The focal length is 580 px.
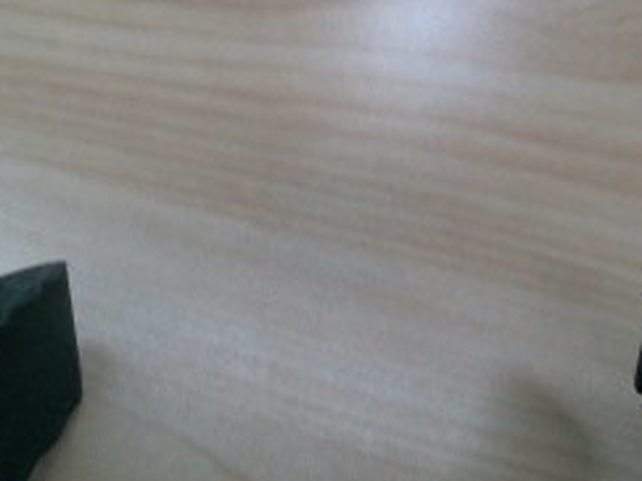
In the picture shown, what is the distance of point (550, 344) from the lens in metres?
0.115

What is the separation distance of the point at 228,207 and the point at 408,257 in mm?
39

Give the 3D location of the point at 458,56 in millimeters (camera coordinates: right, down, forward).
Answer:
(37, -49, 154)

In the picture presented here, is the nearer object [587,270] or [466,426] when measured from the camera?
[466,426]

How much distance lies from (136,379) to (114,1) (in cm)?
9.9

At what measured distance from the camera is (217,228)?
11.7cm

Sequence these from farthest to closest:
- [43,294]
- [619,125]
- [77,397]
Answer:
[619,125] → [77,397] → [43,294]

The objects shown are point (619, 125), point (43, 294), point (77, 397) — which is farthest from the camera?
point (619, 125)

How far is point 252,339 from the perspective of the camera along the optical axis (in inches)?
4.18

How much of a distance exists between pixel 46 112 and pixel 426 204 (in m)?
0.086

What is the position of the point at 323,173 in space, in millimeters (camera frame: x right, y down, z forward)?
(1, -15, 128)

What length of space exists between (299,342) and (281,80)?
67mm

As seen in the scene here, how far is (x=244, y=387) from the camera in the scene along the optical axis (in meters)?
0.101

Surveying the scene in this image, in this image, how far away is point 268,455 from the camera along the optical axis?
0.096 m

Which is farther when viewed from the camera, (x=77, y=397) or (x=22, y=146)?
(x=22, y=146)

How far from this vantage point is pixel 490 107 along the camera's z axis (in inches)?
5.76

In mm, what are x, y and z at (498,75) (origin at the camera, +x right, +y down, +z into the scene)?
(47, -44, 153)

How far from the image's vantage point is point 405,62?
15.0 centimetres

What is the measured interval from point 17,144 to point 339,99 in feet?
0.239

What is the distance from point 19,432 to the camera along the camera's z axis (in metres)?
0.069

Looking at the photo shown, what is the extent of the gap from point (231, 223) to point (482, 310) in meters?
0.054

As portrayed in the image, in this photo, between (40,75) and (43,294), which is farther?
(40,75)

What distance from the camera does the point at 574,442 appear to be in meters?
0.105
